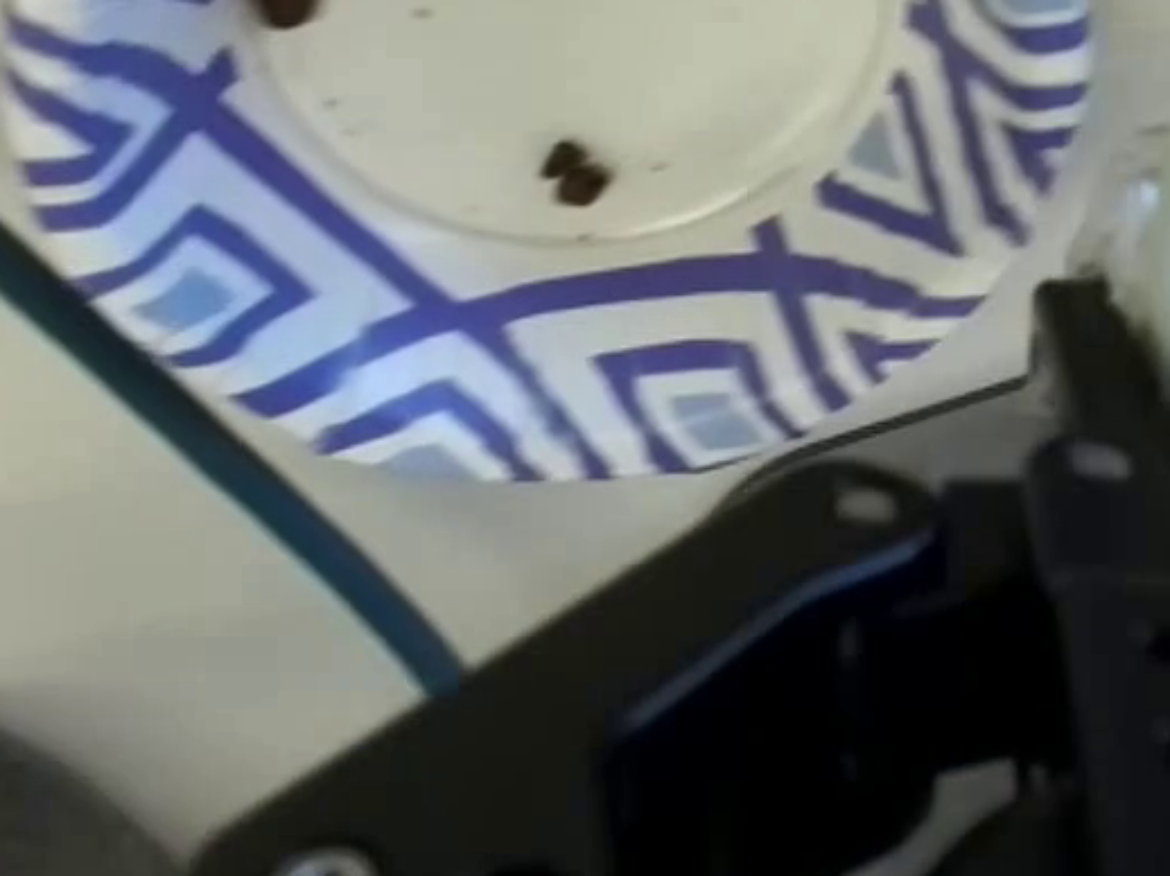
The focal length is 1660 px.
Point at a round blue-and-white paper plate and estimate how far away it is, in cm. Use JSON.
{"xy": [493, 326], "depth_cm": 28.5}
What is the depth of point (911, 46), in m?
0.265
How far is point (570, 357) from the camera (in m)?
0.286
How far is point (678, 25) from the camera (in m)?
0.269
